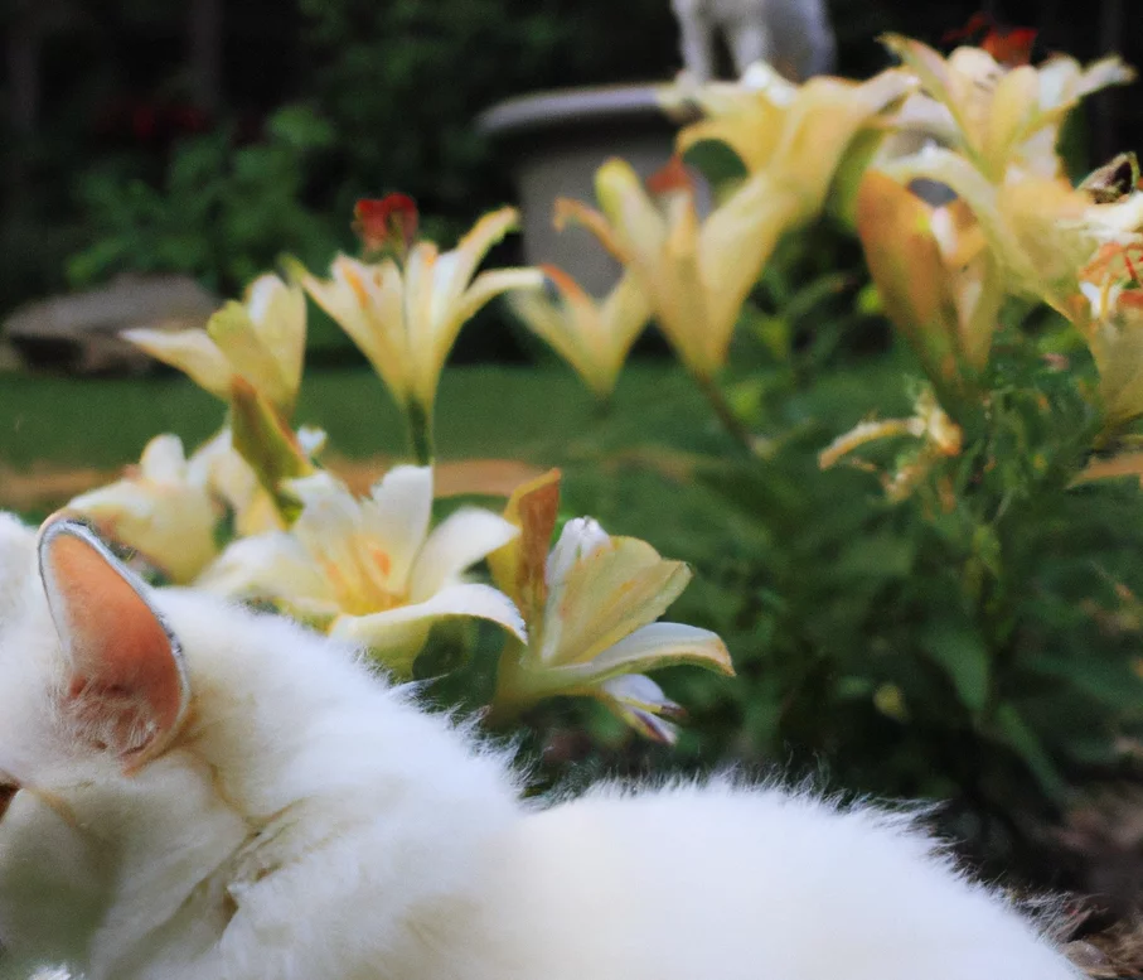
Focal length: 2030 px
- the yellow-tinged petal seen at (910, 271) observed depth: 104 cm
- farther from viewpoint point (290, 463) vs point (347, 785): point (290, 463)
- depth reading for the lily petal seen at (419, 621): 86 cm
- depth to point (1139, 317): 93 cm
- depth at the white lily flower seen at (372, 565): 89 cm
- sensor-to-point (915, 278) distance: 104 cm
